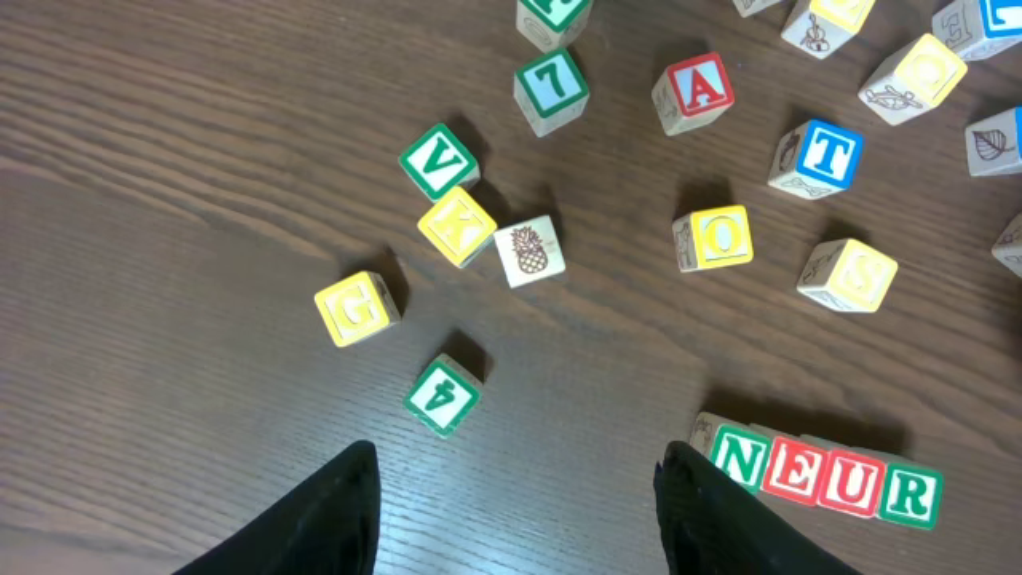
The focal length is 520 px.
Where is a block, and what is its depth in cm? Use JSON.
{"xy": [917, 77], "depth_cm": 27.1}
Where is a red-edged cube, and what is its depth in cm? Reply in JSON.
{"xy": [796, 468], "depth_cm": 26.4}
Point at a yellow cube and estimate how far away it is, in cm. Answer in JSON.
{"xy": [455, 224], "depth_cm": 26.4}
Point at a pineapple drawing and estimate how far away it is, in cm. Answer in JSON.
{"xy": [530, 253], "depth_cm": 26.4}
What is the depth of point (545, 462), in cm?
29.2
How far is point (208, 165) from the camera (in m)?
0.29
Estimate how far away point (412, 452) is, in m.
0.29
